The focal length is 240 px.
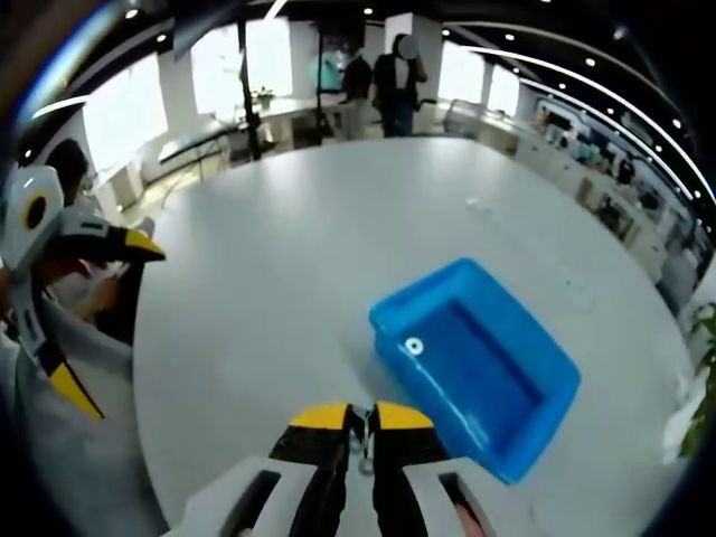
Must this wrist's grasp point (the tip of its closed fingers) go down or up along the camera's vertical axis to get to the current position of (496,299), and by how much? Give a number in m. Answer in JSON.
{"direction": "up", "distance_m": 0.049}

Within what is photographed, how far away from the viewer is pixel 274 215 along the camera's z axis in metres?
0.353

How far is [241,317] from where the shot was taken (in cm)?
22.9

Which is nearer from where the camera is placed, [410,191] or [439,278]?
[439,278]

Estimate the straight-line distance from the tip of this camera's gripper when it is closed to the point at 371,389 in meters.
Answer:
0.069

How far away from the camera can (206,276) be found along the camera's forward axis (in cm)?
26.4

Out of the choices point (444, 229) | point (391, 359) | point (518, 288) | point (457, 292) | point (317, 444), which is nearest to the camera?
point (317, 444)

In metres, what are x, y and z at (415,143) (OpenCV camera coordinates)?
(0.179, -0.468, 0.667)

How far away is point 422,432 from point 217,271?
29.7 centimetres

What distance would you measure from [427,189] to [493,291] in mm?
304

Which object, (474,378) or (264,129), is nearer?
(474,378)

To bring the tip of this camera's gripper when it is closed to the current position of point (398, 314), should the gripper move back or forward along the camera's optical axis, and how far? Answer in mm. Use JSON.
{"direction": "forward", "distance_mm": 79}

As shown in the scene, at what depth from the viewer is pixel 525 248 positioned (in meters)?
0.328

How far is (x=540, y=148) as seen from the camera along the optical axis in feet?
4.732

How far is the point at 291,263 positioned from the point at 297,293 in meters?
0.050

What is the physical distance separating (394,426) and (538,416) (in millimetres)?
177

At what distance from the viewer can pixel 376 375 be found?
0.198m

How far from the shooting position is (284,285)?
0.851 feet

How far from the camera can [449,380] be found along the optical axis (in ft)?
0.629

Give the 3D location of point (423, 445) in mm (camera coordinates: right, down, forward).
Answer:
(20, 52, 63)

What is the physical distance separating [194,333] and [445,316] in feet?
0.894

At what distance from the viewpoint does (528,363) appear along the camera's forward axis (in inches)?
7.11

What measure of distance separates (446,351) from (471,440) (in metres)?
0.097

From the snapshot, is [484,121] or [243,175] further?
[484,121]

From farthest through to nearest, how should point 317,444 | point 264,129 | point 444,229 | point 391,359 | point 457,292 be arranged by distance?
point 264,129, point 444,229, point 457,292, point 391,359, point 317,444

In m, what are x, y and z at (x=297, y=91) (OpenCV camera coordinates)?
(-0.904, -2.764, 2.441)

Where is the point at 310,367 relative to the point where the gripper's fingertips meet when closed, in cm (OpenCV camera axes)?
(-4.9, 1.1, 7.5)
